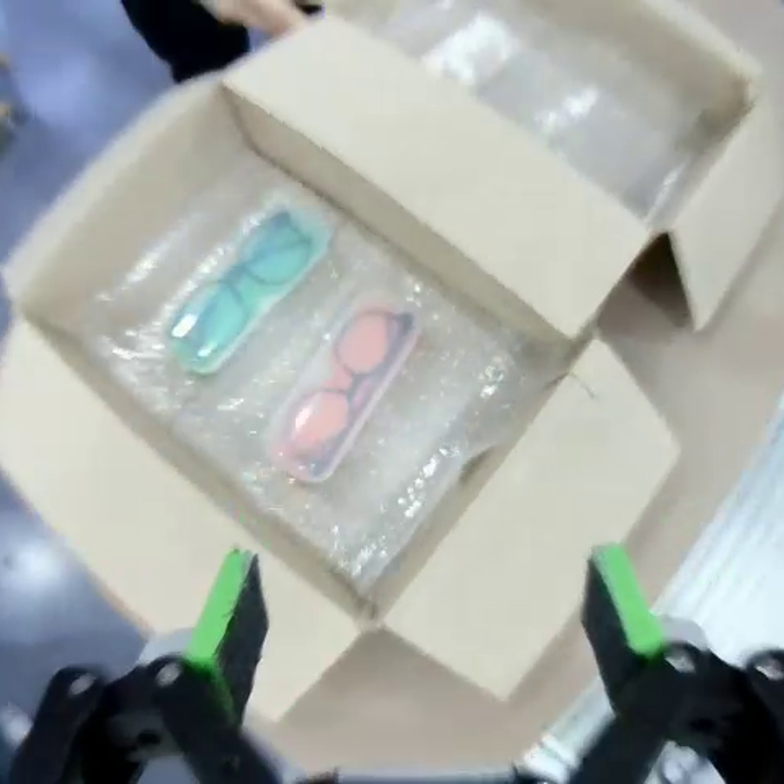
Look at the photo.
Judging from the image, the mint green case at 245,289 is about 16.3 cm long.
The range from the camera to the mint green case at 245,289 is 46.7 cm.
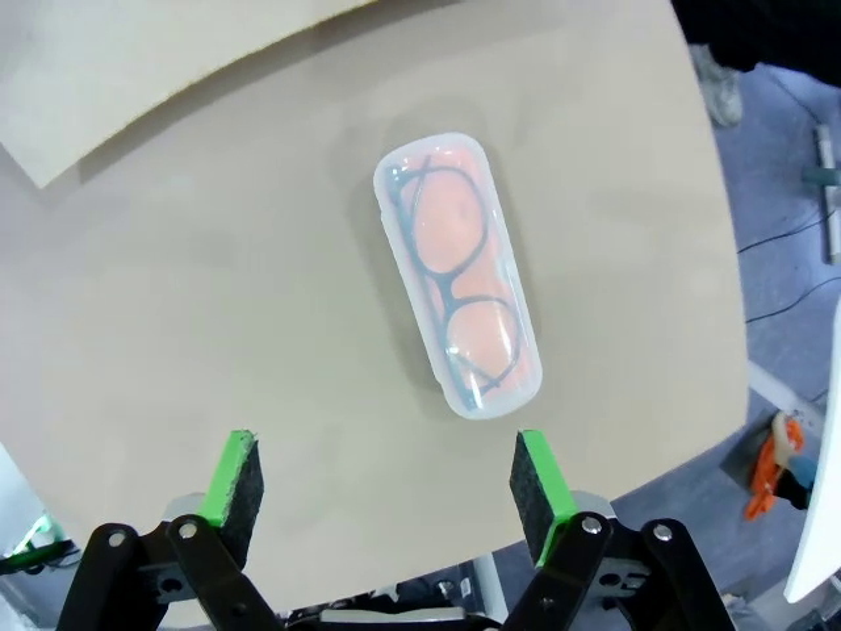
Judging from the image, the pink case at 457,275 is about 17.0 cm long.
The range from the camera to the pink case at 457,275 is 27.0 cm.
